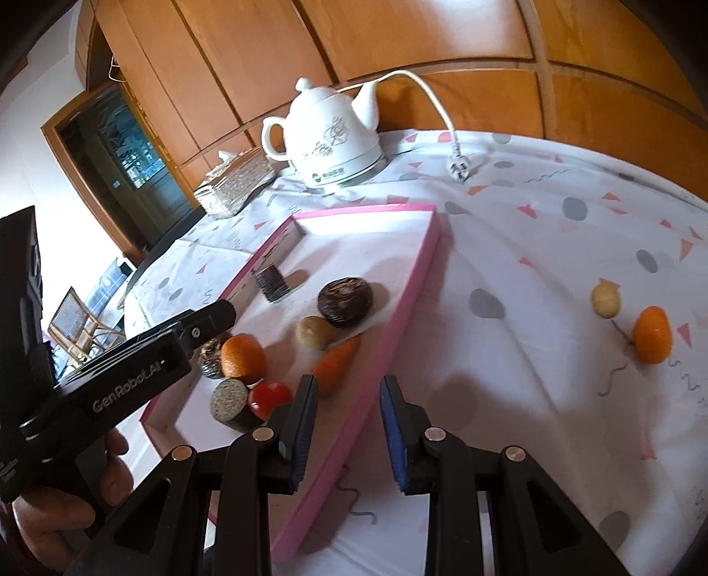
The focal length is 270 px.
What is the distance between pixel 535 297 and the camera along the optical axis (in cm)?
16.6

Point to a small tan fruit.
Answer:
[605, 300]

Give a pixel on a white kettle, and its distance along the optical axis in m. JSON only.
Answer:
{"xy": [330, 138], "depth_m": 0.335}

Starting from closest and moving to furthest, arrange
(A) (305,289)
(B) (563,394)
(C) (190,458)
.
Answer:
(C) (190,458)
(B) (563,394)
(A) (305,289)

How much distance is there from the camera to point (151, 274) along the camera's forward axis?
0.54 meters

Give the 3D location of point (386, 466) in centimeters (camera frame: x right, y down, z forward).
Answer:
(2.2, 8.9, 13.5)

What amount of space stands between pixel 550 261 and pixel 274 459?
23.8cm

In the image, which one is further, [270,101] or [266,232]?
[270,101]

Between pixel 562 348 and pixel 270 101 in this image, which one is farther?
pixel 270 101

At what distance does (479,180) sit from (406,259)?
171mm

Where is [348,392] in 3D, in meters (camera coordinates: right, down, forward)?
(0.001, 0.055, 0.173)

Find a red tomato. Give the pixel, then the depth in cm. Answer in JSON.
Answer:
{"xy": [270, 399], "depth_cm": 16.1}

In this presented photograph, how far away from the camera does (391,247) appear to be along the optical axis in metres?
0.25

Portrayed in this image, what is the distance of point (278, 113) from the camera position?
53.2cm

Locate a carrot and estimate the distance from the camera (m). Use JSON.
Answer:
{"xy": [336, 363], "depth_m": 0.175}

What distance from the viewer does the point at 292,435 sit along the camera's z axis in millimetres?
75

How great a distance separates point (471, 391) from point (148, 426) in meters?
0.27

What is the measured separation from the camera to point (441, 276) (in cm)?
20.9

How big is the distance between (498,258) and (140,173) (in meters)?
4.48

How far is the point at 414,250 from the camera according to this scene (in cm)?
23.9

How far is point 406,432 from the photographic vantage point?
0.255 ft

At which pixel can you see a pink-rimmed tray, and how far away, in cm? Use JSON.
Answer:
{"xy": [398, 310], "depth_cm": 16.9}

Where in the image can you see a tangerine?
[652, 335]
